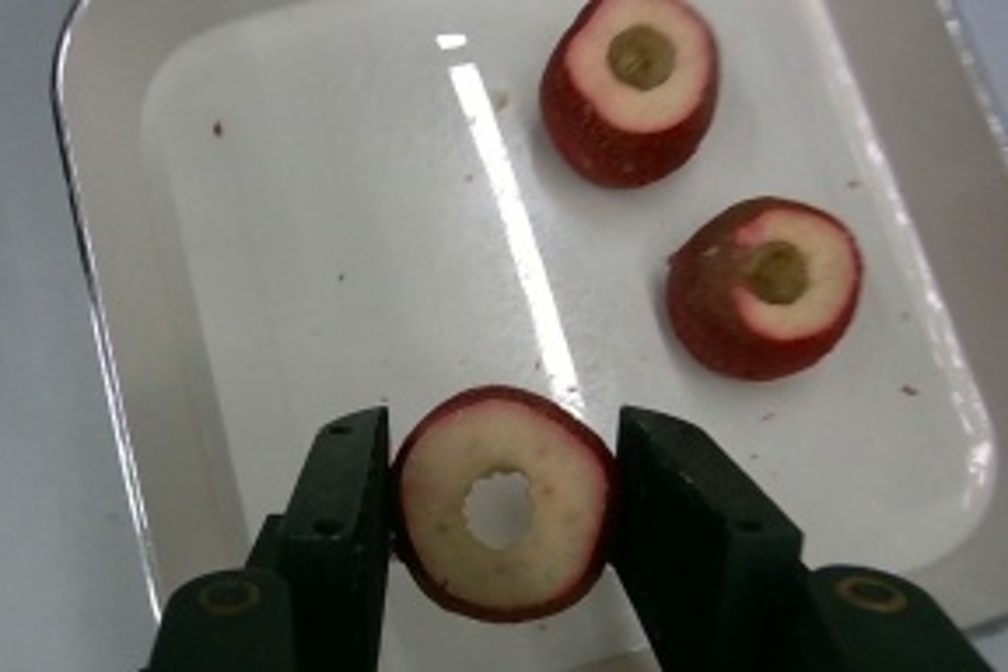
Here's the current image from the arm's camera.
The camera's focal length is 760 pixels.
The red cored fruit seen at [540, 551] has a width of 2 cm.
